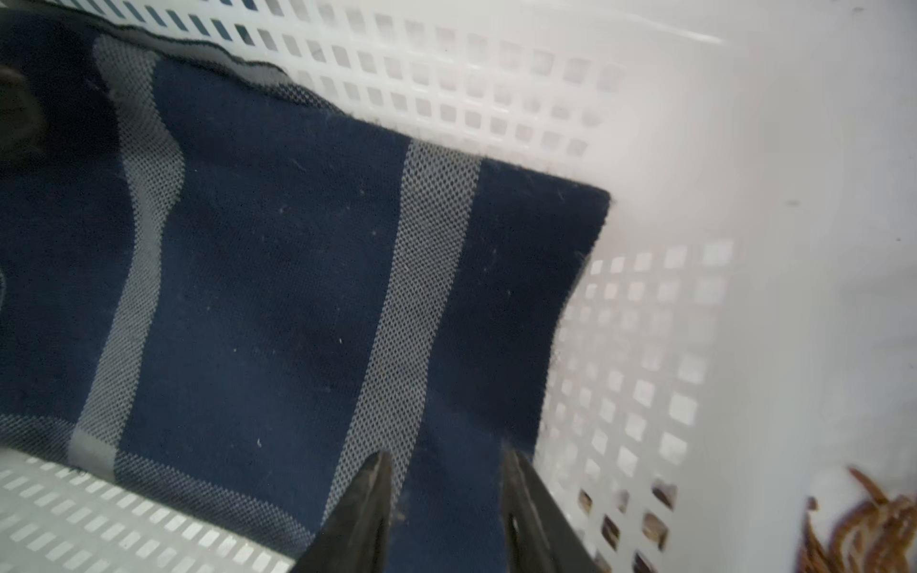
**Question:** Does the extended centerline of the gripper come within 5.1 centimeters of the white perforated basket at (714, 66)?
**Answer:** No

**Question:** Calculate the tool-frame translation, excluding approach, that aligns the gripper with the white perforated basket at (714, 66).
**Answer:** 6.9 centimeters to the right, 9.8 centimeters up

